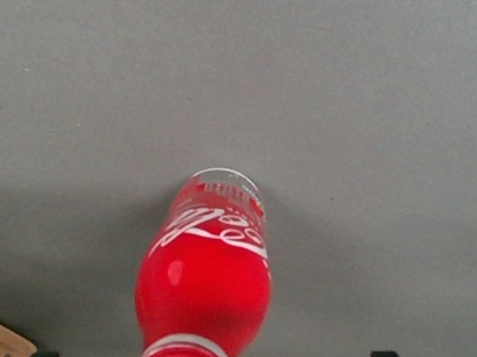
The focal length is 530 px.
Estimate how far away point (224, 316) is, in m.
0.17
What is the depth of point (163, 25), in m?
0.28
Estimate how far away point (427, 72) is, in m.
0.29
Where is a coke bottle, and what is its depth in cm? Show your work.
Pixel: (199, 306)
Edges: (134, 301), (254, 338)
Size in the image = sqrt((254 - 134)**2 + (338 - 301)**2) = 126 px
Physical size ~ 4.4 cm
Depth = focal length * physical size / size in the image = 530 * 4.4 / 126 = 18.5 cm
